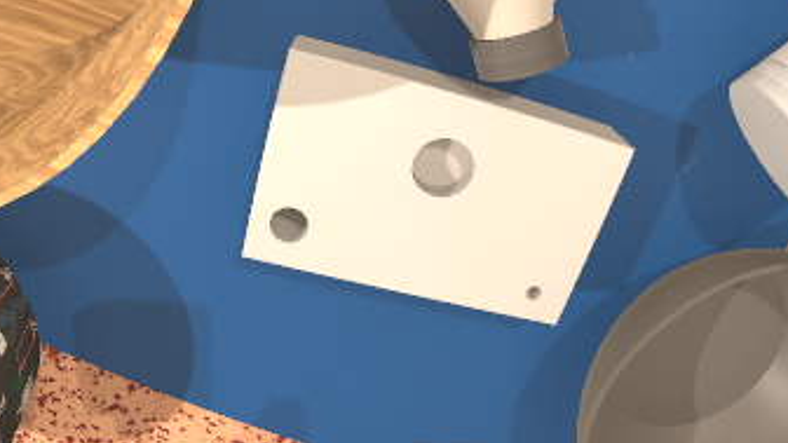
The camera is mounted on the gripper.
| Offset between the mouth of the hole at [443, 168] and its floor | 0.9 centimetres |
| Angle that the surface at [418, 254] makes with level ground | 0 deg |
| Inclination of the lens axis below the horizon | 64 deg |
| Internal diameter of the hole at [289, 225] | 1.3 centimetres |
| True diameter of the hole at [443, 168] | 2.1 centimetres |
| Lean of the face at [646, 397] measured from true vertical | 90 deg |
